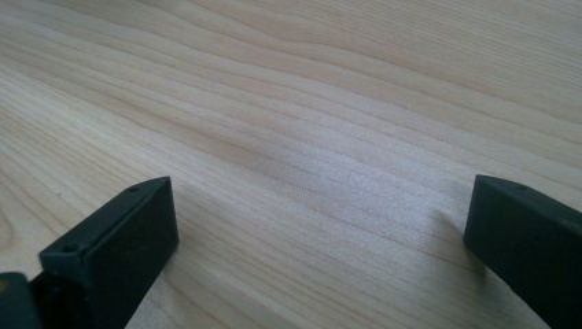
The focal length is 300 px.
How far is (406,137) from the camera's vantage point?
0.374ft

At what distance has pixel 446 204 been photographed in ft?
0.333

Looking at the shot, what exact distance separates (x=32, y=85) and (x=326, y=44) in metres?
0.130

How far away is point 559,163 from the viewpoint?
0.108m

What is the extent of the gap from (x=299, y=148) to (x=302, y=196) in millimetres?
19

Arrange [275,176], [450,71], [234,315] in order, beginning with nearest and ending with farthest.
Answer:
[234,315] < [275,176] < [450,71]

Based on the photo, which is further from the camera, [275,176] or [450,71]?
[450,71]

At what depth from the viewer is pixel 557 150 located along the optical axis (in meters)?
0.111

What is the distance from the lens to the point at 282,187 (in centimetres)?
10.5

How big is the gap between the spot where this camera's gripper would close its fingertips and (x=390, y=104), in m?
0.045

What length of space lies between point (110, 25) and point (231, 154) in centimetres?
9.8

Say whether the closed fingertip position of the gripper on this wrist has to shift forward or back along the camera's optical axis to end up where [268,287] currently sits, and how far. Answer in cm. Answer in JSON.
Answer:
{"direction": "back", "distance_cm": 2.2}

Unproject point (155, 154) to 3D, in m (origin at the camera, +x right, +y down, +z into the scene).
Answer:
(-0.050, -0.004, 0.111)

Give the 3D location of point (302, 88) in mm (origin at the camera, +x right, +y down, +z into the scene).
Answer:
(5, -32, 125)

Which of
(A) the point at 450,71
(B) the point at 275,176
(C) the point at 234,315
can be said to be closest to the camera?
(C) the point at 234,315

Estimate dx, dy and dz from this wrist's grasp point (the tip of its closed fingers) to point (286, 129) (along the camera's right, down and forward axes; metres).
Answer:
(-0.011, -0.020, 0.004)

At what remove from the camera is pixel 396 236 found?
0.097 meters

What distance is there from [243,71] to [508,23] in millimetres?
129

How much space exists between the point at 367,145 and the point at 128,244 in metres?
0.084

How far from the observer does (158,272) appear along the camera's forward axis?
7.5cm

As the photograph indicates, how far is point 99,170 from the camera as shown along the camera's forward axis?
0.356 feet

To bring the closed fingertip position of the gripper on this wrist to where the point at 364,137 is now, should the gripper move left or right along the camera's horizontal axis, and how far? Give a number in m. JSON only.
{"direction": "right", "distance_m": 0.019}

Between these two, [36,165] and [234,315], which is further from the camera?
[36,165]

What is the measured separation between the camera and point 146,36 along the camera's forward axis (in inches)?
5.54

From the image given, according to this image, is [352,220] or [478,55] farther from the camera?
[478,55]

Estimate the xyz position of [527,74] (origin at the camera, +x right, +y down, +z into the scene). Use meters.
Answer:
(0.102, -0.039, 0.128)
